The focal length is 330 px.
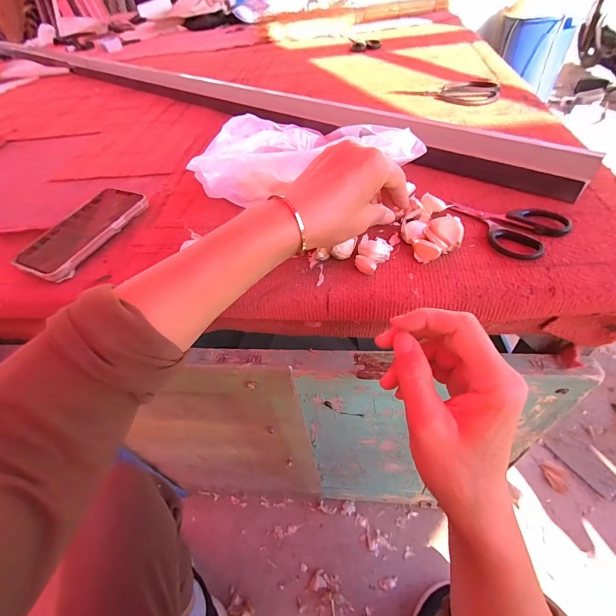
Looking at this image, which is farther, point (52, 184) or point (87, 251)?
point (52, 184)

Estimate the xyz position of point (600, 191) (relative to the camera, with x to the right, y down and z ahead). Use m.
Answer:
(0.310, -0.123, 0.353)

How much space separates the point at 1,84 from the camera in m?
0.99

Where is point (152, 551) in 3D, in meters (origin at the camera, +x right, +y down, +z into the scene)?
(-0.209, 0.328, 0.449)

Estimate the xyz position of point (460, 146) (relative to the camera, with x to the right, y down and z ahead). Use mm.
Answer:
(187, -198, 407)

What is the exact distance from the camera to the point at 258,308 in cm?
31.0

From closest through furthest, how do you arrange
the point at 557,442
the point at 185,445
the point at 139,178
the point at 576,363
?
1. the point at 576,363
2. the point at 139,178
3. the point at 185,445
4. the point at 557,442

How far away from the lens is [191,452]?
621 mm

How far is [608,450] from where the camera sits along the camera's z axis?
2.785 ft

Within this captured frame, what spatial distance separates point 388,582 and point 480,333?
31.03 inches

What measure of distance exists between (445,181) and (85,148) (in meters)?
0.61

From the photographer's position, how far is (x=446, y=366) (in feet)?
0.81

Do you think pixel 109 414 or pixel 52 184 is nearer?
pixel 109 414

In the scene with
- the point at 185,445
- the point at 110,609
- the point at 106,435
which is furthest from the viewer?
the point at 185,445

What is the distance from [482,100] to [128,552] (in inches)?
32.86

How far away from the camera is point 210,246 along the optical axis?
0.24m

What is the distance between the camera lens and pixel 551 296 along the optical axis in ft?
0.90

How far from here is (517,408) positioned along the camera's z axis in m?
0.19

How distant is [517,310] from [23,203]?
0.65 meters

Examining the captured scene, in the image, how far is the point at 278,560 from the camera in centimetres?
77.0

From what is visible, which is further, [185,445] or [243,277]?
[185,445]

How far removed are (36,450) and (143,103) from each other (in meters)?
0.78

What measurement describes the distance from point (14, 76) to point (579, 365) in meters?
1.56
